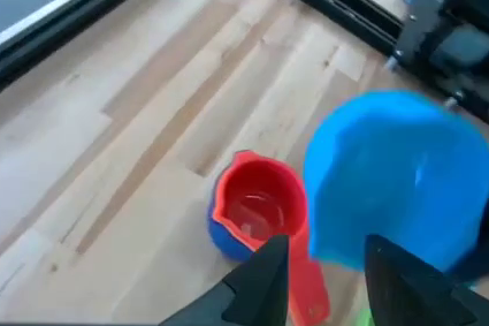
- Would light from a torch held at the red cup located at (x=259, y=205) have to travel right or left across the picture to reach the light blue measuring cup located at (x=399, y=179)?
- right
- Suppose the light blue measuring cup located at (x=399, y=179) moved straight down the image without any sideways drift. Would it end up in the left half of the frame?
- no
